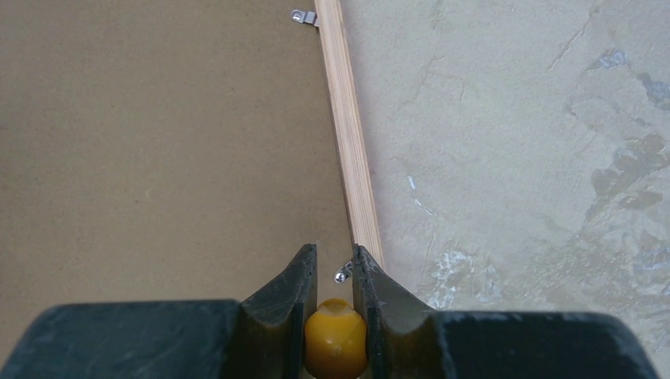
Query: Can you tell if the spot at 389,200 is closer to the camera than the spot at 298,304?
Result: No
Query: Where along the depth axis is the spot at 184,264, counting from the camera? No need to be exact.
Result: Approx. 0.21 m
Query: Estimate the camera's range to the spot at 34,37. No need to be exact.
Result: Approx. 0.22 m
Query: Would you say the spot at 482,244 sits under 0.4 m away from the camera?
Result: Yes
